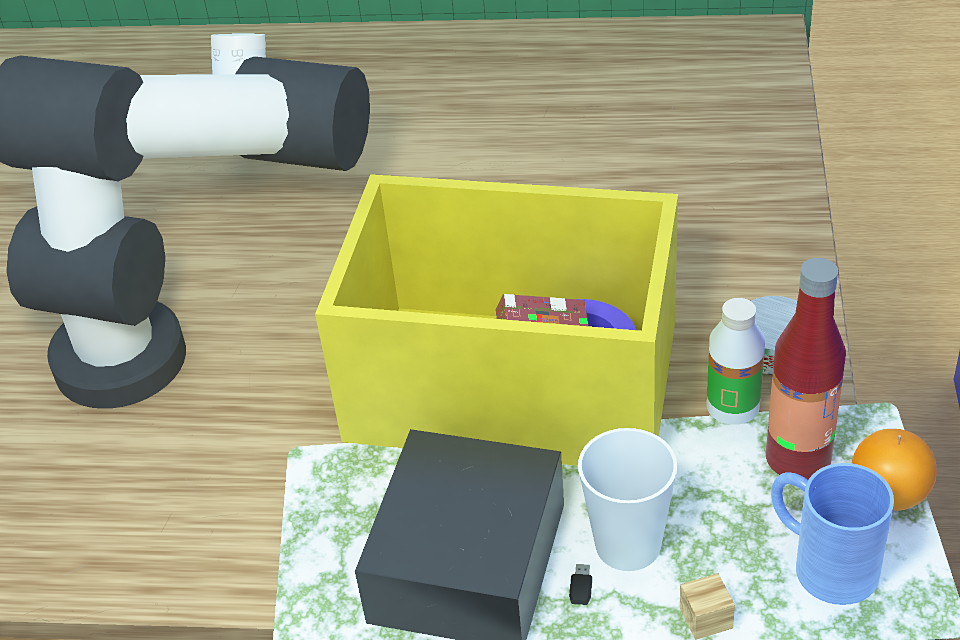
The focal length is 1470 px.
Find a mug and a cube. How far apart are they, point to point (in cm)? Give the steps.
Mug: pixel (833, 548), depth ≈ 119.6 cm
Cube: pixel (707, 606), depth ≈ 121.1 cm
Difference in the image plane ≈ 11.2 cm
Depth difference = 121.1 − 119.6 = 1.5 cm
Distance = √(difference in the image plane² + depth difference²) = √(11.2² + 1.5²) = 11.3 cm
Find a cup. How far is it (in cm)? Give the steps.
Pixel: (627, 477)
Opposite edges: (607, 564), (635, 429)
Size in the image = √((635 − 607)² + (564 − 429)²) = 138 px
Real size ≈ 12.2 cm
Distance from the camera = focal length × real size / size in the image = 1470 × 12.2 / 138 = 130.0 cm
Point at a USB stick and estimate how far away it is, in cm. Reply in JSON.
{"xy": [581, 585], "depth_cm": 126.7}
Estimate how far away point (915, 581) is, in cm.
125.5
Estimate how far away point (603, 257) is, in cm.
144.2
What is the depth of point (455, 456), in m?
1.295
